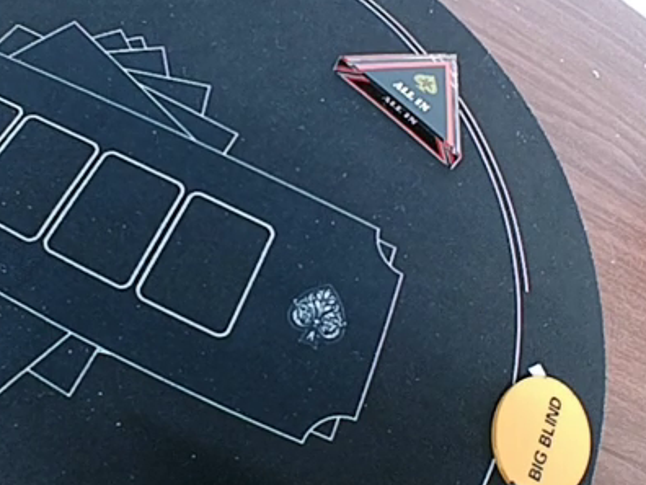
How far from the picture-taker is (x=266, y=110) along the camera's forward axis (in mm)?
221

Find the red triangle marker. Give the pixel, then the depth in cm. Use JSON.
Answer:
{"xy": [405, 95], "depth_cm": 24.3}

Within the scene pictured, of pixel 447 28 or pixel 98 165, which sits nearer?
pixel 98 165

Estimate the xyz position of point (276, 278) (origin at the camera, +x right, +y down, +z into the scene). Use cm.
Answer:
(-1.6, 1.2, 18.9)

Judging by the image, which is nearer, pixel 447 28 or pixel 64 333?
pixel 64 333

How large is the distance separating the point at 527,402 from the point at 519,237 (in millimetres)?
74

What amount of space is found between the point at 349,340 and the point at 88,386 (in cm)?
8.7

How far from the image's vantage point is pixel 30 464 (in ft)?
0.44

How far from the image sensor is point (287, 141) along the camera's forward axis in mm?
218

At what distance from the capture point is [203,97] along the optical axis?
0.21m

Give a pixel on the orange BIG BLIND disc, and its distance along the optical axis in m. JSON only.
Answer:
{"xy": [540, 436], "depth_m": 0.191}

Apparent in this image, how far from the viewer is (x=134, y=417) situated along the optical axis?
0.501 feet

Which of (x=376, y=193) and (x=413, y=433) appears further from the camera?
(x=376, y=193)

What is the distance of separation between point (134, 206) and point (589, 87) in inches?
11.50

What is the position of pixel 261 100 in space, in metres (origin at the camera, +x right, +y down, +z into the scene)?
(-0.025, -0.059, 0.223)

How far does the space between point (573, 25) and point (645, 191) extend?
0.465 feet

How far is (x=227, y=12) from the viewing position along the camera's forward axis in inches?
9.52

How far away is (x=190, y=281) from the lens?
0.585 ft

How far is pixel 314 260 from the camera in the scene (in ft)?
0.65
